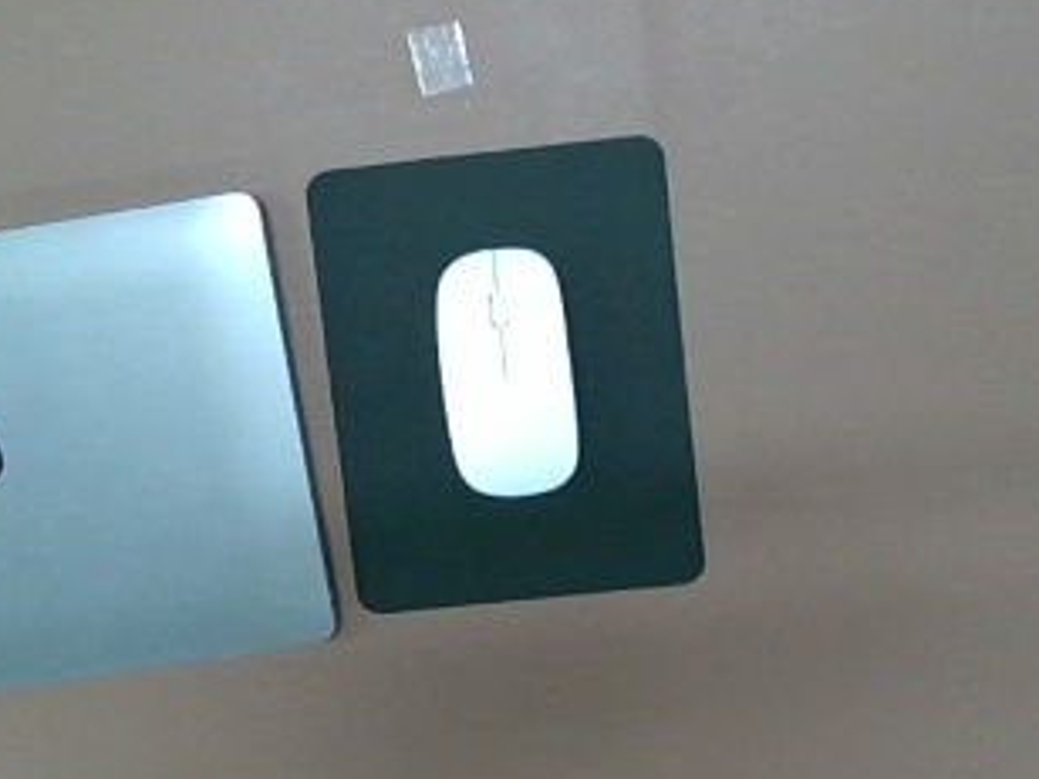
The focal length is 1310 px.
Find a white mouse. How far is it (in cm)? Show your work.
Pixel: (497, 298)
Endpoints: (490, 252), (521, 496)
Size in pixels = √((521 − 490)² + (496 − 252)²) = 246 px
Physical size ≈ 11.3 cm
Distance = focal length × physical size ÷ size in pixels = 1310 × 11.3 ÷ 246 = 60.2 cm
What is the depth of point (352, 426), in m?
0.60
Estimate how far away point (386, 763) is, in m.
0.62
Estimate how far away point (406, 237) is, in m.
0.59
